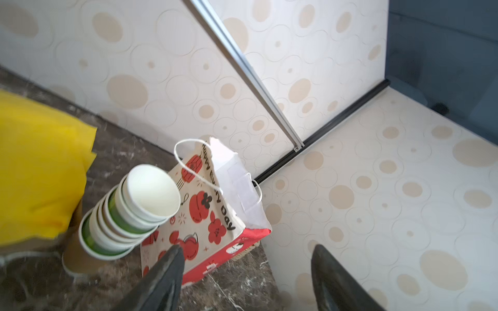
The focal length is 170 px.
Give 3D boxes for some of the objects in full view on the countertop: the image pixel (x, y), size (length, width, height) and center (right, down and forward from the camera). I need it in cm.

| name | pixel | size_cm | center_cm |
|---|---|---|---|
| stacked paper cup | [146, 197] | [8.5, 8.2, 19.8] | [-21.4, 11.0, 28.1] |

